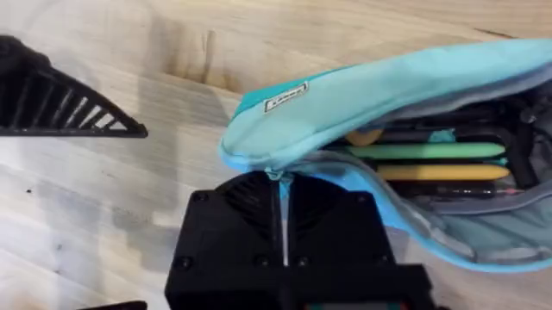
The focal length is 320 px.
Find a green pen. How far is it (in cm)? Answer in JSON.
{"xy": [422, 151], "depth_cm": 21.6}
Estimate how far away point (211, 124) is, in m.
0.278
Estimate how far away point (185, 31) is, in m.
0.277
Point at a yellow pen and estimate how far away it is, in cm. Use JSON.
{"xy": [440, 172], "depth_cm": 21.2}
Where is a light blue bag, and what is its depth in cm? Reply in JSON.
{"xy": [405, 82], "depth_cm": 18.9}
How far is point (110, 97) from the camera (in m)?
0.298
